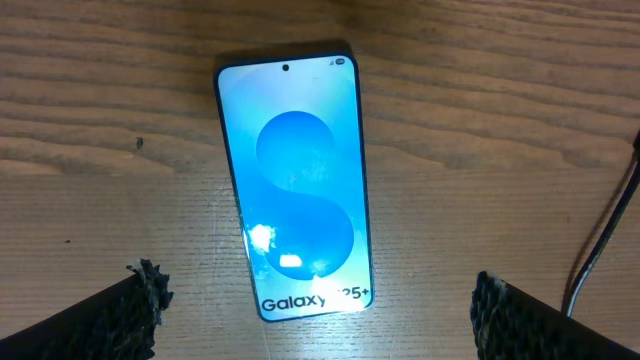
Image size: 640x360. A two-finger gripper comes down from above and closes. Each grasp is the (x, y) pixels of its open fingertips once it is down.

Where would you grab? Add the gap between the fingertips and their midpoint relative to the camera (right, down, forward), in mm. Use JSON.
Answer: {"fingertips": [[226, 207], [376, 187]], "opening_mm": 90, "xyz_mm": [-12, 10, 194]}

